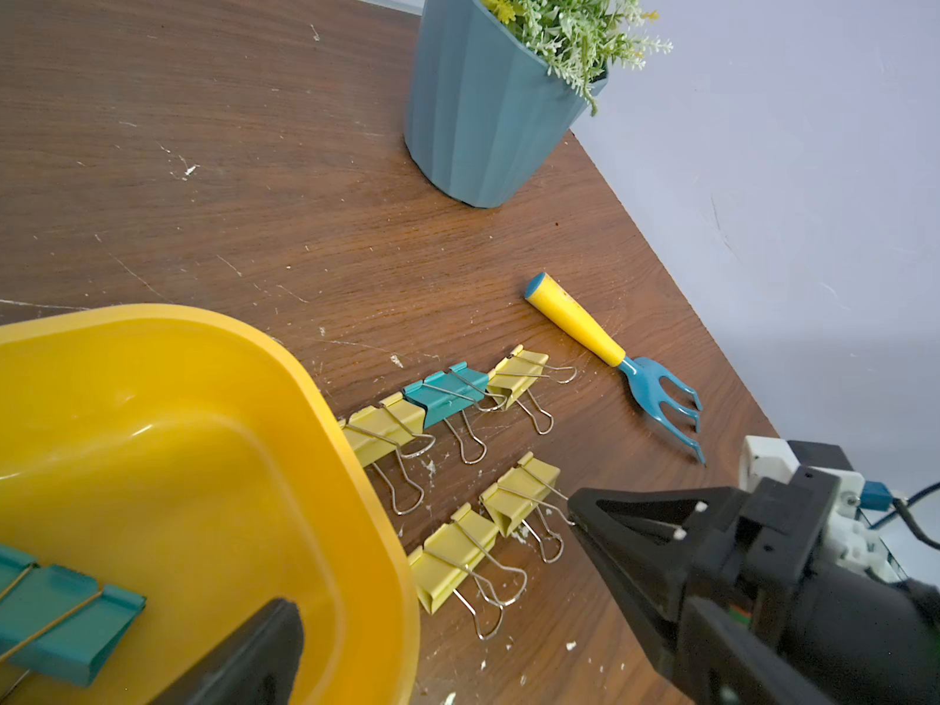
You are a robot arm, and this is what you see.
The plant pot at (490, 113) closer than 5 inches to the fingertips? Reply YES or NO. NO.
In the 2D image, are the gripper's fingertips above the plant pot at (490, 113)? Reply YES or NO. NO.
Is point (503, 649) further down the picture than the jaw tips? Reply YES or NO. YES.
